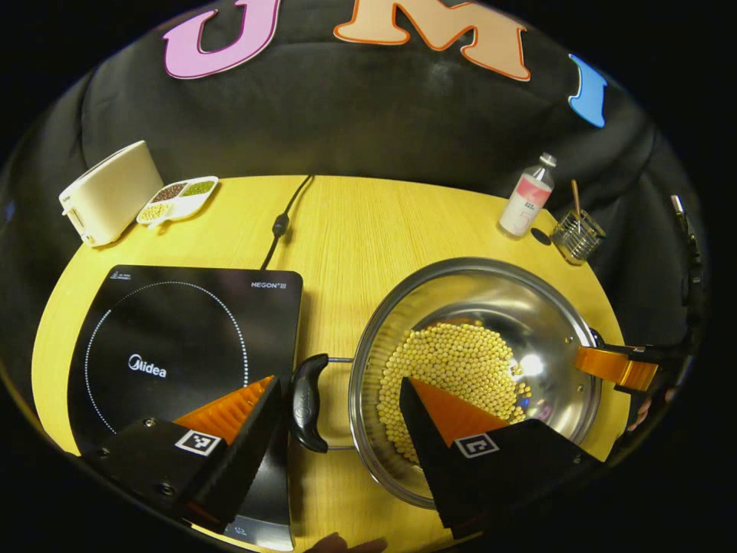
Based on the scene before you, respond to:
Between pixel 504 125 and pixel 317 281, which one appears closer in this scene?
pixel 317 281

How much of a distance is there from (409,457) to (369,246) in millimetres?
284

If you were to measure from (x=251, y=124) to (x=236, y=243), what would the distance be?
280mm

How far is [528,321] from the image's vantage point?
0.23 metres

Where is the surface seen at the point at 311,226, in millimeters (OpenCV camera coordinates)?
(-82, -82, 342)

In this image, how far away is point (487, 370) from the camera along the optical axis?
0.711 feet

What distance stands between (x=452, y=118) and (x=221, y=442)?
533mm

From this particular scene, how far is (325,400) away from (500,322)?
0.677 ft

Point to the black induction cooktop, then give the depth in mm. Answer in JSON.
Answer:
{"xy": [182, 346], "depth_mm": 153}

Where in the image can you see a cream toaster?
(109, 193)

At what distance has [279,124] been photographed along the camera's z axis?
349 millimetres

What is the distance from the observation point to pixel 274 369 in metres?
0.16

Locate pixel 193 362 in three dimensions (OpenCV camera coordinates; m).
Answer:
(-0.137, 0.078, 0.147)

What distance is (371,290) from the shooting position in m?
0.28

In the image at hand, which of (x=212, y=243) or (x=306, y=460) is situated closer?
(x=306, y=460)

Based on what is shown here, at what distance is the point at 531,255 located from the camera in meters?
0.39

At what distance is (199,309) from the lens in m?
0.18

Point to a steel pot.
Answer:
(504, 299)

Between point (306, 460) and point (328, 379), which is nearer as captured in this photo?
point (306, 460)

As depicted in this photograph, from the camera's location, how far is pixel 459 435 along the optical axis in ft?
0.27
